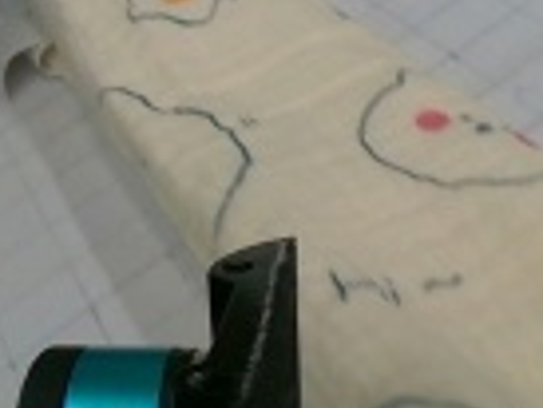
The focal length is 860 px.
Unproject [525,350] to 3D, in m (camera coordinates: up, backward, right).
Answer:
(-0.028, -0.162, 0.049)

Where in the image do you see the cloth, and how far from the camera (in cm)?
(346, 180), 20.4 cm

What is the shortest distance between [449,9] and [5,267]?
14.7 cm

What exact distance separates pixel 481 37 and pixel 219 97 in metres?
0.074

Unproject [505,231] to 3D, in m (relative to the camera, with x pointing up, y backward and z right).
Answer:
(-0.006, -0.182, 0.051)

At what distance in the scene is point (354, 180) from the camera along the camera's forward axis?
0.668 feet

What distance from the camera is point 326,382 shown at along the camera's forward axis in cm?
16.9

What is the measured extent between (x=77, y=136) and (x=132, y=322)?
0.086 meters

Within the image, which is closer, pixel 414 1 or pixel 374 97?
pixel 374 97

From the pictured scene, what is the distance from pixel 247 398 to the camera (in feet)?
0.227

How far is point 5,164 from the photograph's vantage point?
286mm

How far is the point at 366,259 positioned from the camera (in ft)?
0.609

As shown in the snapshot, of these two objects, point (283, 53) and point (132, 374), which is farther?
point (283, 53)

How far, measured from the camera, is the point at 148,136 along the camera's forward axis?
235 mm

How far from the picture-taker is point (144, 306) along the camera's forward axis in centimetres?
21.8

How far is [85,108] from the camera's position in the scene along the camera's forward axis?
28.9 centimetres

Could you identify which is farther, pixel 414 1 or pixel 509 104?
pixel 414 1

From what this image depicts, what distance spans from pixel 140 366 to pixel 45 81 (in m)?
0.252
